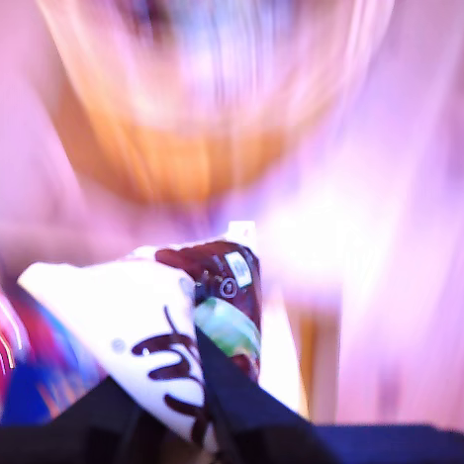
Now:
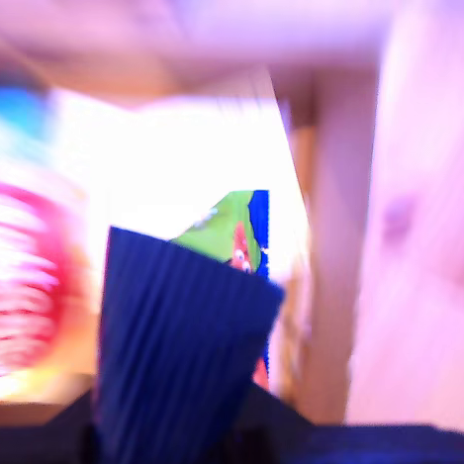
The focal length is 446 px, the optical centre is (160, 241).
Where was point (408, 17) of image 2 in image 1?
[370, 228]
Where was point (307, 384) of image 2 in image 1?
out of view
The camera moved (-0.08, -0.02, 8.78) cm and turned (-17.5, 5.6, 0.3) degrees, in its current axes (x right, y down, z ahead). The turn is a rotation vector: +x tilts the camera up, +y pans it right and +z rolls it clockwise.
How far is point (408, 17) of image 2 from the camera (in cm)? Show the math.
Match in image 1: (370, 228)
Lens distortion: small
Without the rotation = (370, 228) rotated by (17.5, -5.6, -0.3) degrees = (328, 88)
Disparity in x = 328 - 408 = -80 px
Pixels from centre = 328 - 160 = 168 px
Depth = (focal length * move right - pixels from centre * move ahead) / disparity = (446 * (-0.08) - 168 * 8.78) / (-80) = (-35.68 - 1475.04) / (-80) = -1510.72 / (-80) = 18.9 cm
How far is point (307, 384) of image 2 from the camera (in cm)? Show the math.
Match in image 1: out of view, so can't triangulate
Estimated depth ≈ 22.0 cm
